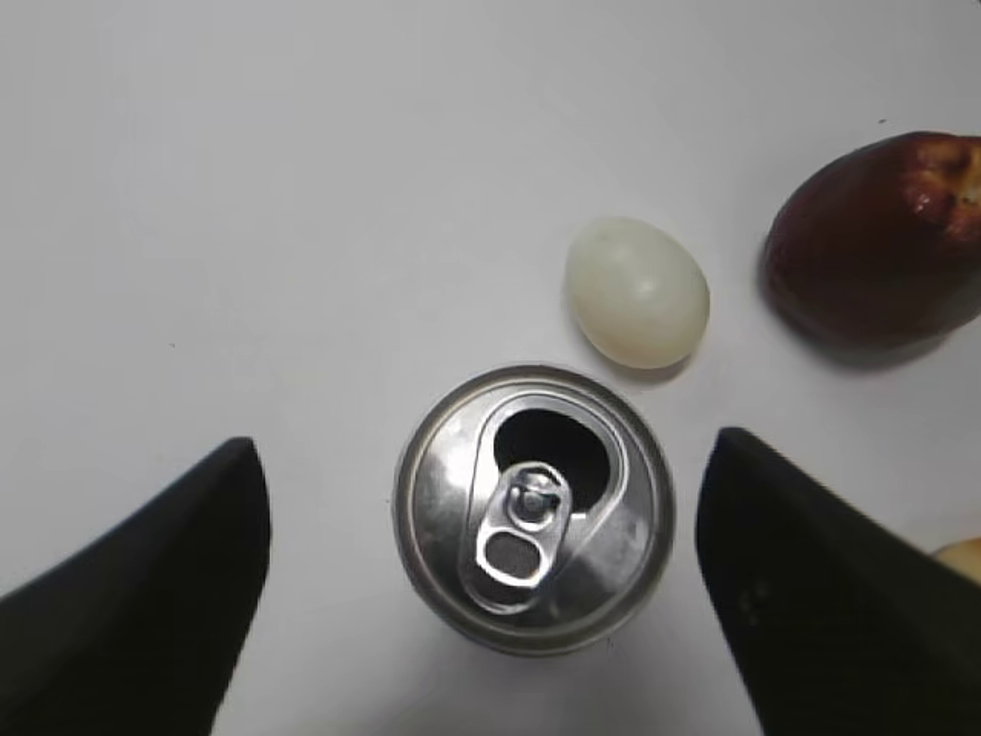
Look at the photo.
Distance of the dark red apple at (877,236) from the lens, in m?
0.21
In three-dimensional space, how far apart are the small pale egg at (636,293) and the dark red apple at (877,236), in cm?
7
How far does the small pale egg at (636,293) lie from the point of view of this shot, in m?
0.23
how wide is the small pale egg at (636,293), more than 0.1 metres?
no
